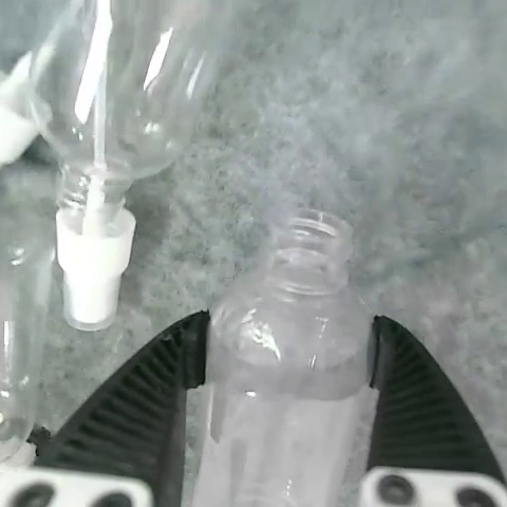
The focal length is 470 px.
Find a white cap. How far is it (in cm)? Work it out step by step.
Location: (93, 259)
Edges: (62, 270), (125, 269)
Size in the image = √((125 - 62)² + (270 - 269)²) = 63 px
True size ≈ 1.9 cm
Distance = focal length × true size / size in the image = 470 × 1.9 / 63 = 14.2 cm
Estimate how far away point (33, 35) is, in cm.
13.8
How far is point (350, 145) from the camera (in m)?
0.151
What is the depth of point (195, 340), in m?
0.122
